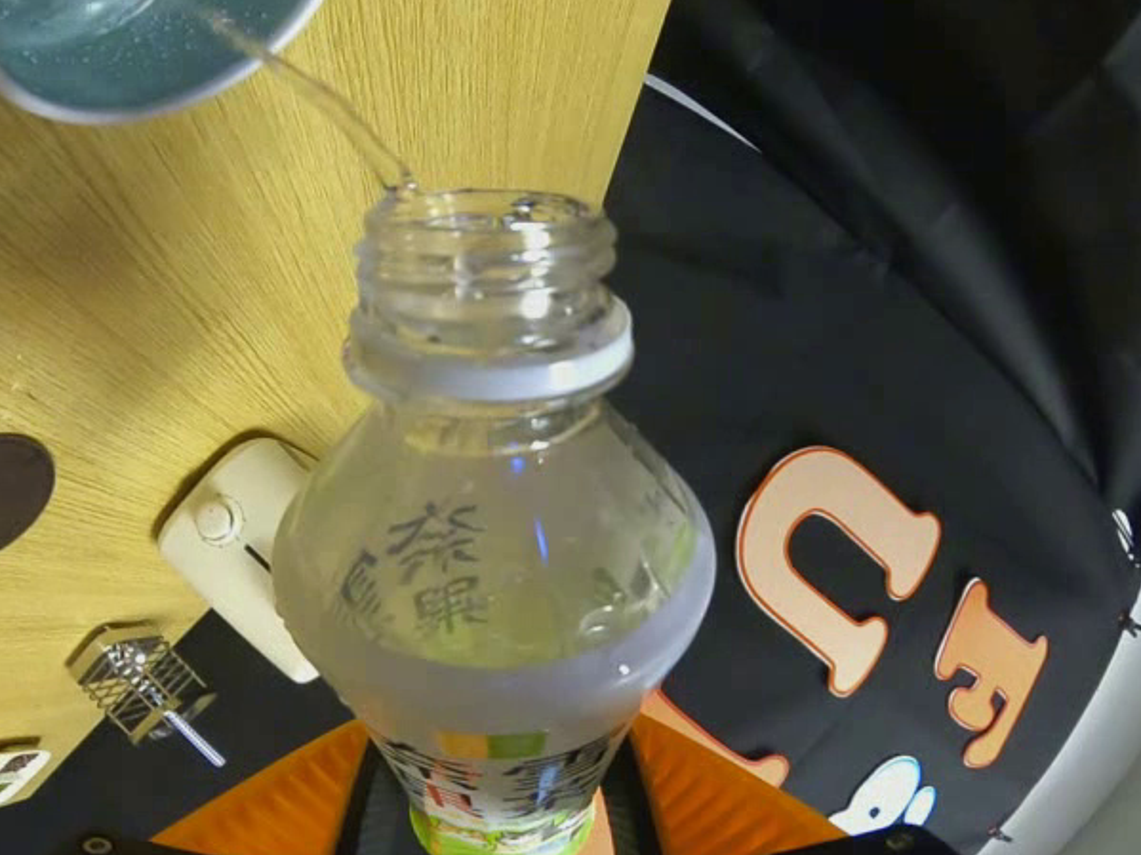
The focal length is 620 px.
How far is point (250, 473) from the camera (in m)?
0.375
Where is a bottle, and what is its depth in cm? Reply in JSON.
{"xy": [492, 537], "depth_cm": 7.3}
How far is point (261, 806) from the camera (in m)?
0.095
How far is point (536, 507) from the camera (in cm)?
7.5
